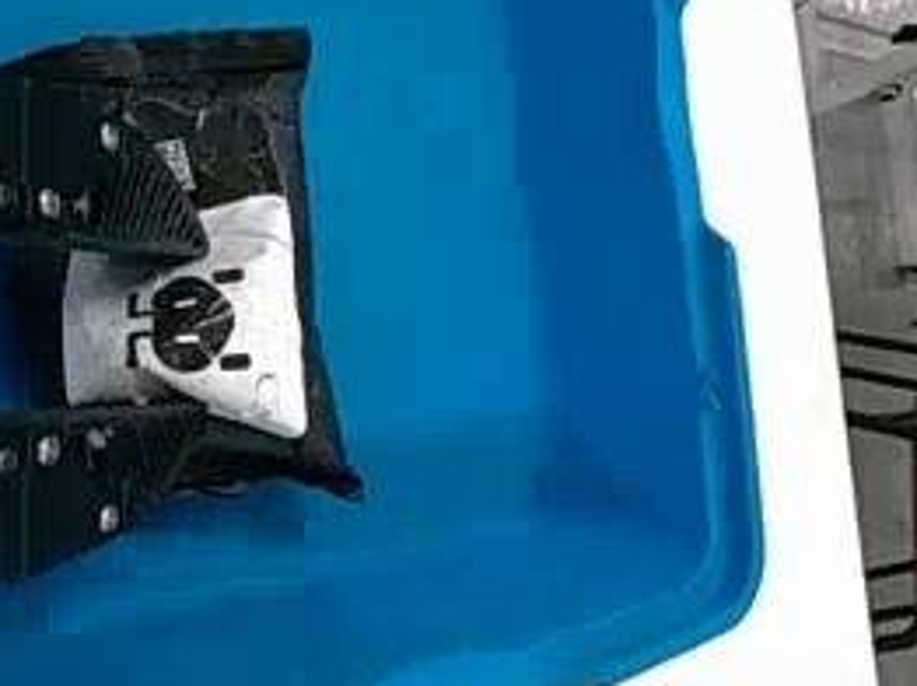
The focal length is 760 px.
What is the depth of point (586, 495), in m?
0.276
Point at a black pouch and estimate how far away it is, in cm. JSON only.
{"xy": [145, 330], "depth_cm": 16.9}
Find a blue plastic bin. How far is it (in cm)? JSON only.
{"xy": [288, 617], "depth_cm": 20.8}
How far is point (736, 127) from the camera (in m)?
0.367
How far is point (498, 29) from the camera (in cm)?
29.0
